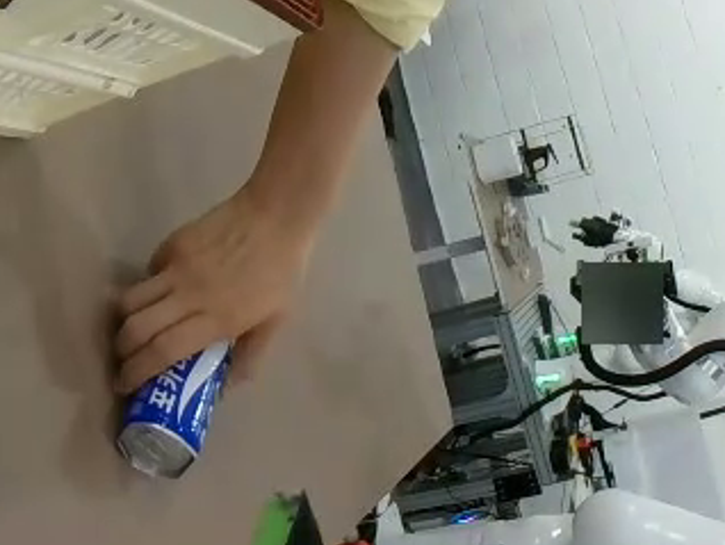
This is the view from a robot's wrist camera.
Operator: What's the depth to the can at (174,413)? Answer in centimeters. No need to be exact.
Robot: 50 cm.
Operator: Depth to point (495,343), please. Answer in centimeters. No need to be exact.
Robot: 309 cm.
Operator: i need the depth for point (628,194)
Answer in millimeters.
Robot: 4581 mm.
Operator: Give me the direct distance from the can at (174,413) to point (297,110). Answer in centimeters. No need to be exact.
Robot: 21 cm.
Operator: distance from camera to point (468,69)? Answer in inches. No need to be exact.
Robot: 192 in.
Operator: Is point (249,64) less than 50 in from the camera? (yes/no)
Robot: Yes.
